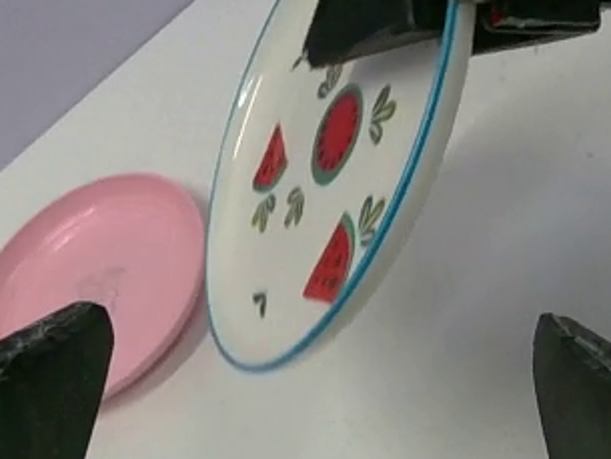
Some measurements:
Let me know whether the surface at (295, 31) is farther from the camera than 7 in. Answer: yes
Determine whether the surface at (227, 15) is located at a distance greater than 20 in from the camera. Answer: yes
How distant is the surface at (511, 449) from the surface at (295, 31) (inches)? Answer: Roughly 9 in.
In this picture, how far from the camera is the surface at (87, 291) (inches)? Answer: Roughly 23 in.
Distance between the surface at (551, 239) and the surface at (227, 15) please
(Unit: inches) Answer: That's roughly 16 in.
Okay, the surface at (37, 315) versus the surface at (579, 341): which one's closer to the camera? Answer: The surface at (579, 341) is closer to the camera.
